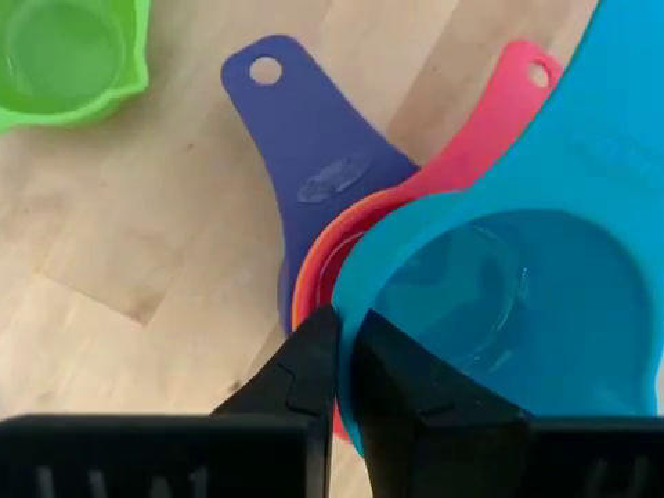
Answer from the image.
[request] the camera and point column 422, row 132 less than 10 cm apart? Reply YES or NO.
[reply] NO
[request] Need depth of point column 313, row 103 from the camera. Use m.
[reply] 0.141 m
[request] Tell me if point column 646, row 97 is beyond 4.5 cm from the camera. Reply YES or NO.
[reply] YES
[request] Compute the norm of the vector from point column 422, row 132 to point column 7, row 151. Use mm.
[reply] 166 mm
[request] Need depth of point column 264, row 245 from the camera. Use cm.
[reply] 18.5 cm
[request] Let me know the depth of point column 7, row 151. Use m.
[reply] 0.157 m
